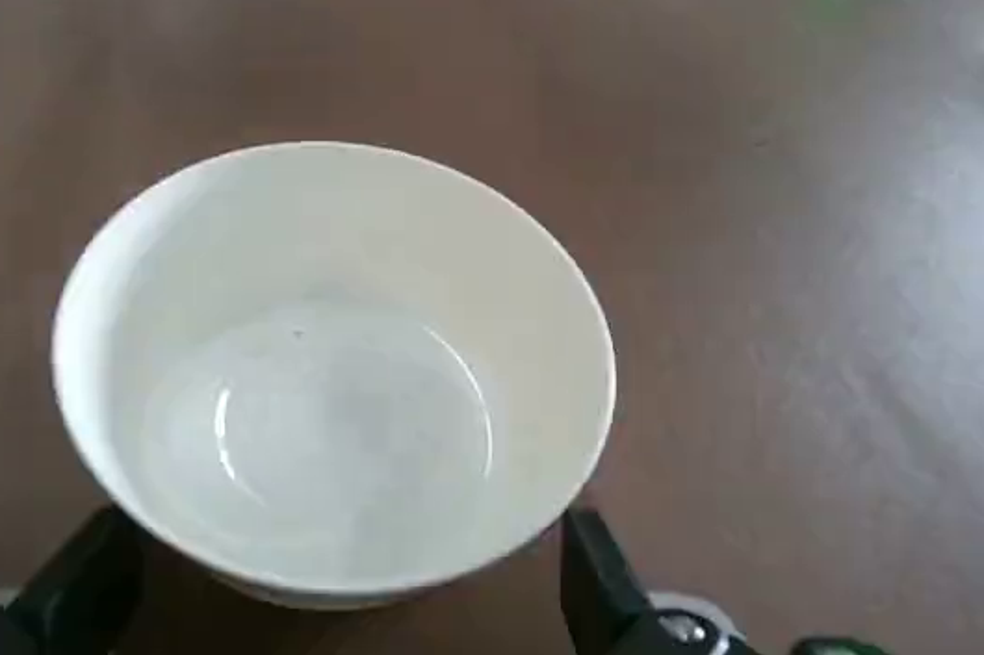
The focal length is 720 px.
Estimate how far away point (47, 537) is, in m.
0.161
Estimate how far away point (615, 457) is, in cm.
19.6
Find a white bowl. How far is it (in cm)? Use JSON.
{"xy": [335, 362], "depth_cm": 19.9}
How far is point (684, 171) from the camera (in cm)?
28.7
